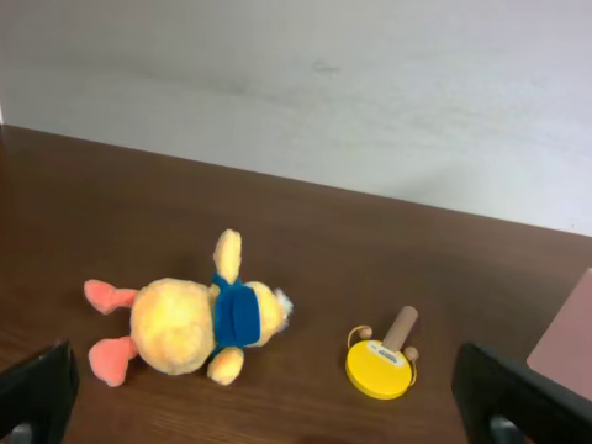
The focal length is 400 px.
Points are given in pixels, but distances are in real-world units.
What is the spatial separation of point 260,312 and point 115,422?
12.0cm

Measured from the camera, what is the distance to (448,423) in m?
0.29

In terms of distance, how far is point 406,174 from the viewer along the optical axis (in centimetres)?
61.2

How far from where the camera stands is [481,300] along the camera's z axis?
0.43 meters

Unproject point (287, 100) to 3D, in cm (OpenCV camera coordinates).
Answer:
(-1.2, -17.7, 58.4)

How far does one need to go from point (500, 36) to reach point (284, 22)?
0.28m

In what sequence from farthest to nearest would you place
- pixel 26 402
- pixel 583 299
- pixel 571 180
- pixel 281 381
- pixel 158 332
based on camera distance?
pixel 571 180 → pixel 583 299 → pixel 281 381 → pixel 158 332 → pixel 26 402

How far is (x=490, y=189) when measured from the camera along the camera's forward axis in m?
0.61

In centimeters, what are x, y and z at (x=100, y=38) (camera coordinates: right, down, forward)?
(-29.2, -27.4, 57.6)

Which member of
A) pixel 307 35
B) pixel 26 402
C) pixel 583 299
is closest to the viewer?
pixel 26 402

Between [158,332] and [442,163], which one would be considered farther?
[442,163]

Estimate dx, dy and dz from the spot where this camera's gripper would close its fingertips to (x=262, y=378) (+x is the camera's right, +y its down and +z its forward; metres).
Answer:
(-0.018, 0.083, 0.203)

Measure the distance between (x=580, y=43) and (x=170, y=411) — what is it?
0.61m

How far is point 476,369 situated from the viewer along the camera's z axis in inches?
3.50

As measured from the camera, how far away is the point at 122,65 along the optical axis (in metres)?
0.59

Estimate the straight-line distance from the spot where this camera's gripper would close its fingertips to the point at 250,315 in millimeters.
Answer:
197

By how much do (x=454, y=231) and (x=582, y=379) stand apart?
0.914 feet

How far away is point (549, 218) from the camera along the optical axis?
24.24 inches

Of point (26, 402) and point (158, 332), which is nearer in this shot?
point (26, 402)

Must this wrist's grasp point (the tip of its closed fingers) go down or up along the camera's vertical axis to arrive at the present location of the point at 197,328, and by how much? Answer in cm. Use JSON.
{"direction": "down", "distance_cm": 3.8}

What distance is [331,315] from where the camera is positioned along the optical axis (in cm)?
37.3

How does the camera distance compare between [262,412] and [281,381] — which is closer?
[262,412]

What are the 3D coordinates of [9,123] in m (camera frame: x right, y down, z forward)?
(-0.495, -0.170, 0.654)

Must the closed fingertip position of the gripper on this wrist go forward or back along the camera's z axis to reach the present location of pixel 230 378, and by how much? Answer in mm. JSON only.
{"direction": "forward", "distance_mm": 190}

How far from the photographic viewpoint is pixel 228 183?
0.58 meters

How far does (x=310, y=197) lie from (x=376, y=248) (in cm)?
13.9

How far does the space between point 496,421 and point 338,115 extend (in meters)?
0.54
